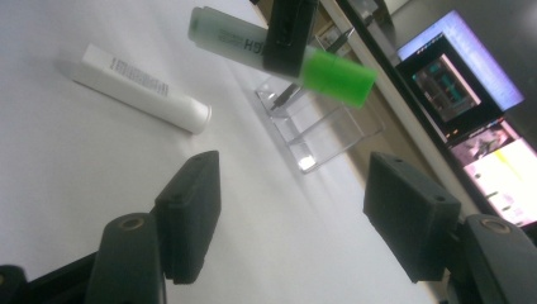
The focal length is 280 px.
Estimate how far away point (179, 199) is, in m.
0.067
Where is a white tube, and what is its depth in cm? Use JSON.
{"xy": [105, 72], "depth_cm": 16.8}
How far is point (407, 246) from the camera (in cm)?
7.7
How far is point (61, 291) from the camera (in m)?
0.055
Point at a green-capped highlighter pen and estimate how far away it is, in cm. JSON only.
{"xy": [222, 34], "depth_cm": 17.0}
